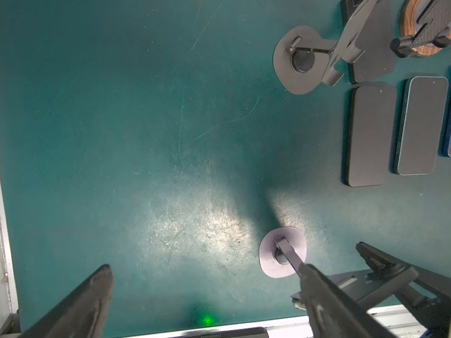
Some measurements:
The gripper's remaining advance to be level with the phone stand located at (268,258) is 15.9 centimeters.
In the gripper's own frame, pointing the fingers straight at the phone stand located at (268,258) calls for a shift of 10.2 centimeters right and 17.5 centimeters down.
